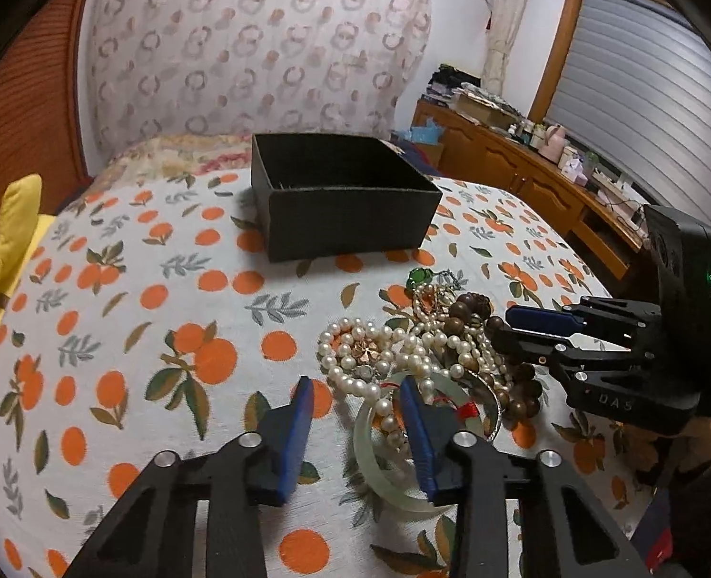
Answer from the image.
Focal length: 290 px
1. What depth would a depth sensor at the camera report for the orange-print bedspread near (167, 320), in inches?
5.9
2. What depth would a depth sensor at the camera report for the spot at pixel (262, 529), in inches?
3.4
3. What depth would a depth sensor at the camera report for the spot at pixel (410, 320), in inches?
7.5
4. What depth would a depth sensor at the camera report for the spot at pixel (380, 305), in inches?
7.6
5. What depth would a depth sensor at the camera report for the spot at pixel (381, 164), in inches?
10.9
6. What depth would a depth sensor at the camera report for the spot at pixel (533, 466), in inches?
2.4
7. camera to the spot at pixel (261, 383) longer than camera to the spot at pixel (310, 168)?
Nope.
